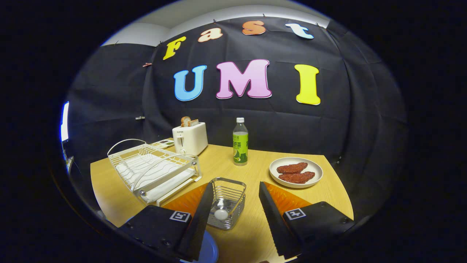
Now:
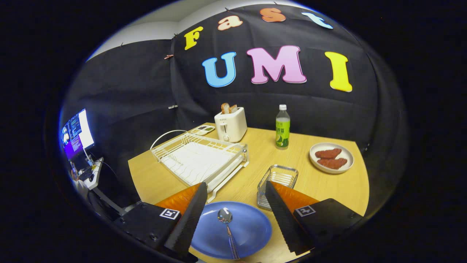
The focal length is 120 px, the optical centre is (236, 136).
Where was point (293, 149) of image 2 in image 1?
[252, 165]
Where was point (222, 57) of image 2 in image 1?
[193, 70]
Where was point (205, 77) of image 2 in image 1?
[174, 90]
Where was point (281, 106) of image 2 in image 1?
[238, 119]
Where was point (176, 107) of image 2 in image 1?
[143, 118]
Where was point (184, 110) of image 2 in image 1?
[150, 123]
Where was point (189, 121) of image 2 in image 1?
[154, 135]
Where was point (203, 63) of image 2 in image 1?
[175, 75]
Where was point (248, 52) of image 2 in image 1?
[218, 65]
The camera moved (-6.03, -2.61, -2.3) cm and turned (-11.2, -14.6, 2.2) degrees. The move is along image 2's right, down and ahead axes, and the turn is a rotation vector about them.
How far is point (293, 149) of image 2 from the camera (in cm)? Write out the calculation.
In image 1: (252, 165)
Lens distortion: too large to triangulate
Estimated depth ~ 46.3 cm
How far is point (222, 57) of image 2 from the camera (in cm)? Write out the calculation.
In image 1: (193, 70)
Lens distortion: too large to triangulate
Estimated depth ~ 65.0 cm
